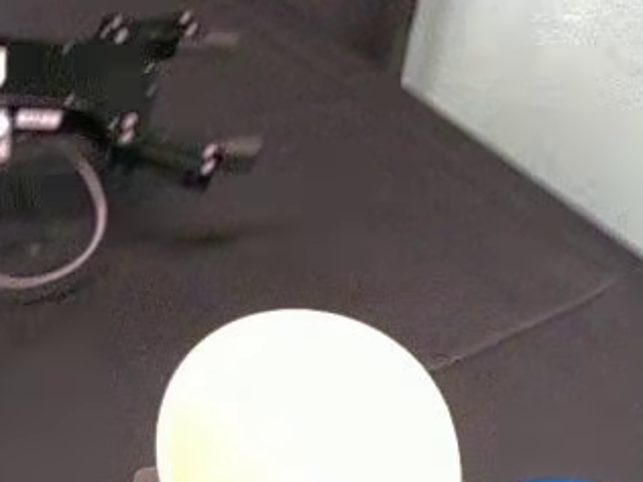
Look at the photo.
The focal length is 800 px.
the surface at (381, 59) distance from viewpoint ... 95.3 centimetres
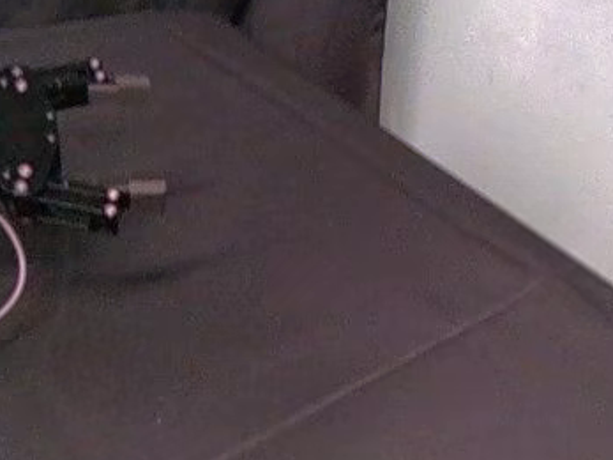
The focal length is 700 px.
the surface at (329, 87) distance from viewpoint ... 92.2 centimetres
